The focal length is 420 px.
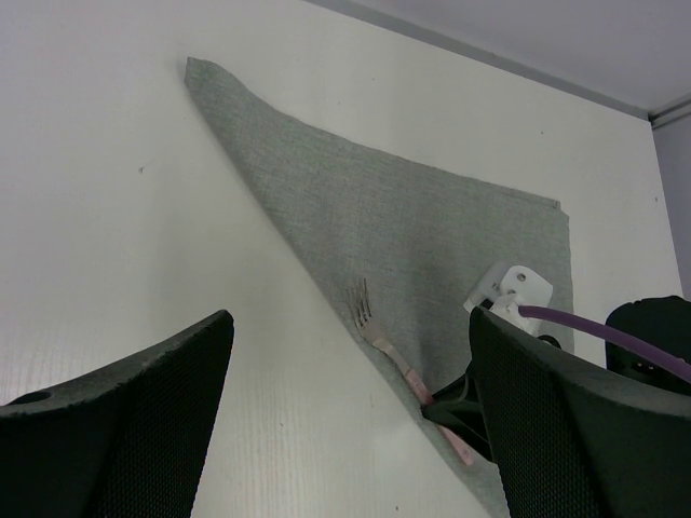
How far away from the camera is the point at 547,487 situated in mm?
88

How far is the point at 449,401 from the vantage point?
14.26 inches

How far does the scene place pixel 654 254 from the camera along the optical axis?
2.126 ft

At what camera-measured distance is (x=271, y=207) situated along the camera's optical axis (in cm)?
37.0

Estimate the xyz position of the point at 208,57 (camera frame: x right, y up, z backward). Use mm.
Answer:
(-126, 180, -372)

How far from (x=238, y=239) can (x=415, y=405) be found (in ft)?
0.735

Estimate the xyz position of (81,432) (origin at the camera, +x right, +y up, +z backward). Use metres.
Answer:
(-0.043, -0.027, -0.066)

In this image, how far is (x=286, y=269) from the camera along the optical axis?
1.213 feet

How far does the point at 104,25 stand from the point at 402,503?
47.9 cm

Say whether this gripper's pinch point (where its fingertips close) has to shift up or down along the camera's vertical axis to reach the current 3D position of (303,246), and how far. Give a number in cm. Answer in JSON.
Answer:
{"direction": "up", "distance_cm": 3.1}

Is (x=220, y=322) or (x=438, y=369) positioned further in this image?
(x=438, y=369)

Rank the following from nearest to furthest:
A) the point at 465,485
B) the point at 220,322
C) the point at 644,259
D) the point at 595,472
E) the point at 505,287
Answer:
the point at 595,472 < the point at 220,322 < the point at 505,287 < the point at 465,485 < the point at 644,259

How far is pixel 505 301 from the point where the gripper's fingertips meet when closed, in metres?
0.151

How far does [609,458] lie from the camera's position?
6.7 cm

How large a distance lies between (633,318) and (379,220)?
23.8 cm

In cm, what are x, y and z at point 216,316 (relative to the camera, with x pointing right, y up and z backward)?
(-4.3, -1.8, -13.4)

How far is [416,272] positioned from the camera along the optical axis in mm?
430

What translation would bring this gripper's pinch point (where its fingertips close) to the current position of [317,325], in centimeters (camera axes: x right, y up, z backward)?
(-2.8, -3.8, -22.4)

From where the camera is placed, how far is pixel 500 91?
1.791ft

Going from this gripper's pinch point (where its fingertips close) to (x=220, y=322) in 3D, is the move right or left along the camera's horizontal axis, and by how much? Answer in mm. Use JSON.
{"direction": "left", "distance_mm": 40}

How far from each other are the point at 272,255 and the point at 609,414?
1.049ft

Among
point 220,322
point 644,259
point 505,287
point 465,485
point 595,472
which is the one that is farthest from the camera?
point 644,259

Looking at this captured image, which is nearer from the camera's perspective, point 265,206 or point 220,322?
point 220,322

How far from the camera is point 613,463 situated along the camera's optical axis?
65 mm

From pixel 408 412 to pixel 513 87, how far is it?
0.438 m

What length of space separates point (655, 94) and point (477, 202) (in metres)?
0.470
